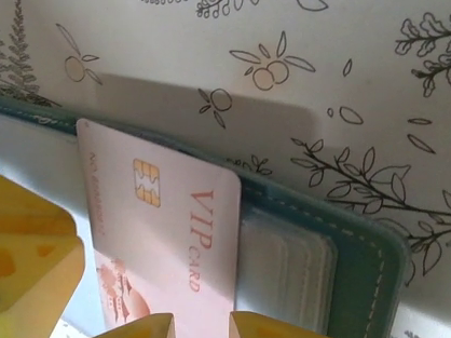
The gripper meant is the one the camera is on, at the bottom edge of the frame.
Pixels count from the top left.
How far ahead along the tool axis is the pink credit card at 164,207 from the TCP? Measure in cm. 2.0
